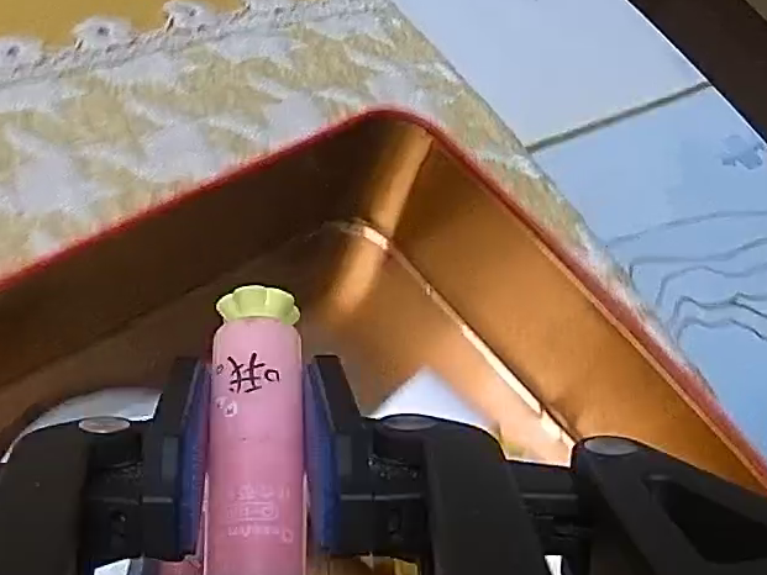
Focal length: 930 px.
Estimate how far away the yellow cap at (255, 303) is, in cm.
15.5
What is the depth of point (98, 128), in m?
0.311
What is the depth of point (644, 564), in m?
0.070
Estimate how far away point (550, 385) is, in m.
0.250
